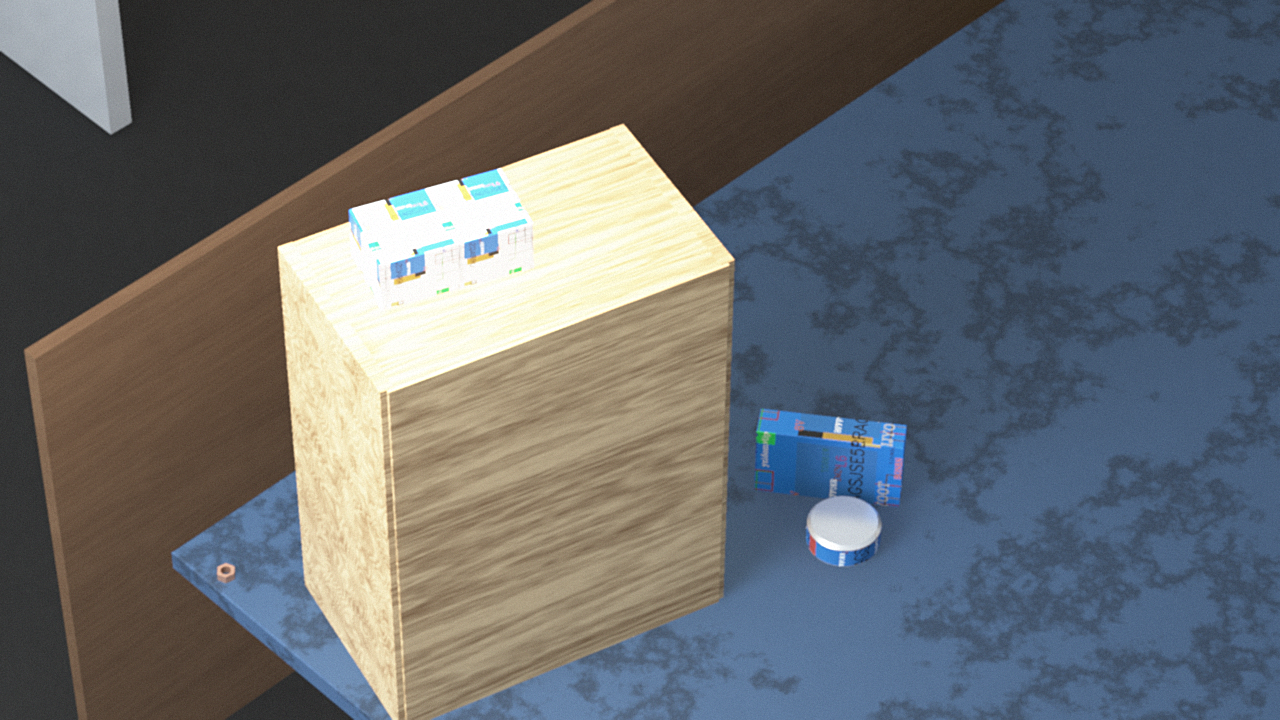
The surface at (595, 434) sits 13.4 ft from the camera.
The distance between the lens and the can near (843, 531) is 14.5 ft.
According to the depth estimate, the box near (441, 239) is 13.0 ft from the camera.
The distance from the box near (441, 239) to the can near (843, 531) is 2.3 ft.
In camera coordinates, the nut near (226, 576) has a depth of 14.4 ft.
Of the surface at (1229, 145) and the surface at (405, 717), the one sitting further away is the surface at (1229, 145).
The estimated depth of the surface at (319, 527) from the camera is 14.0 ft.
